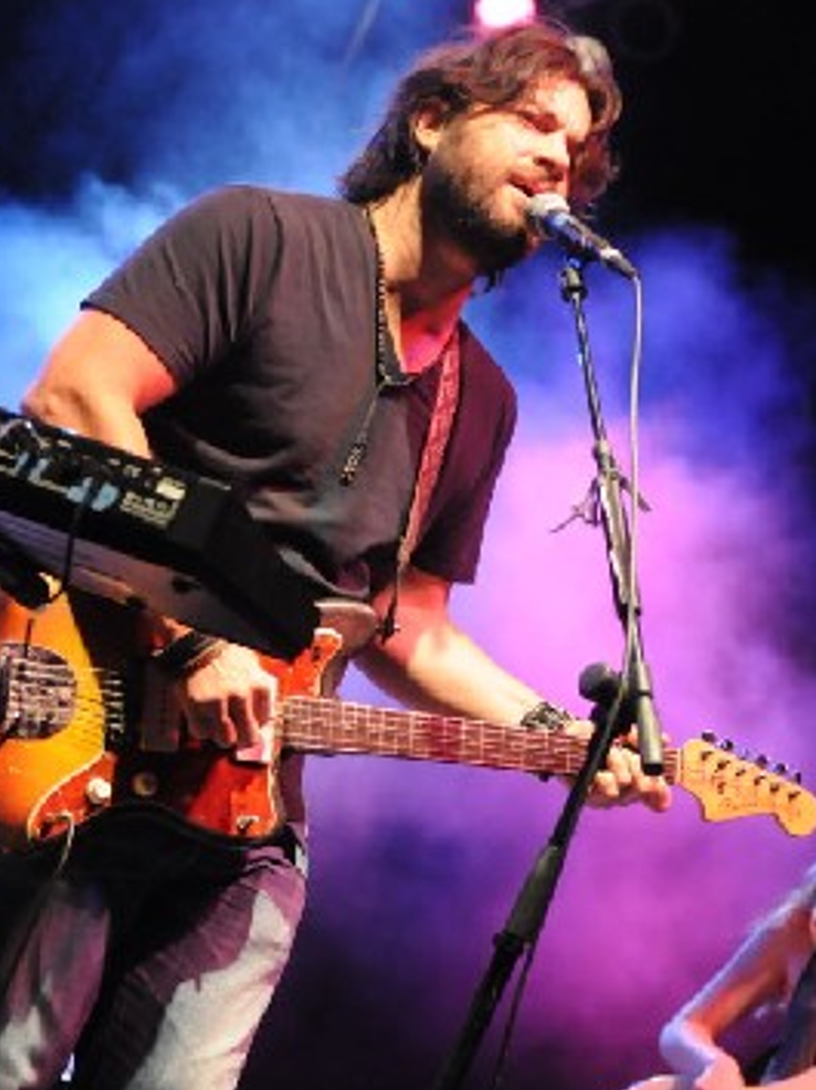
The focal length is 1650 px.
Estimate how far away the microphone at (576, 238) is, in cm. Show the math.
Edges: (535, 197), (634, 282)
True size across the view: about 25.1 cm
Size in pixels = sqrt((634 - 535)^2 + (282 - 197)^2) = 130 px
Depth = focal length * true size / size in pixels = 1650 * 25.1 / 130 = 318.6 cm
